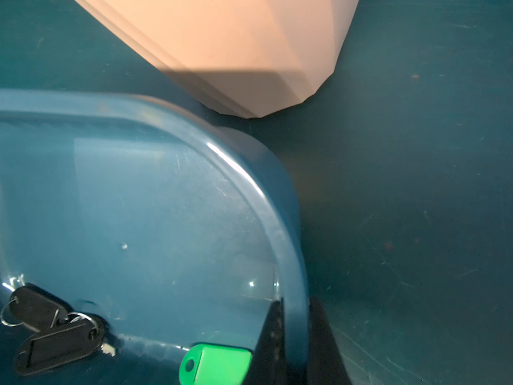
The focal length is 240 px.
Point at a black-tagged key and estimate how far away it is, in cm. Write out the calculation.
Location: (68, 342)
Edges: (52, 328), (67, 363)
Apparent size = √((67 − 52)² + (363 − 328)²) = 38 px
Actual size ≈ 2.3 cm
Depth = focal length × actual size / apparent size = 240 × 2.3 / 38 = 14.5 cm
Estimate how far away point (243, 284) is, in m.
0.140
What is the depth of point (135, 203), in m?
0.138
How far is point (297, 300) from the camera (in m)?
0.068
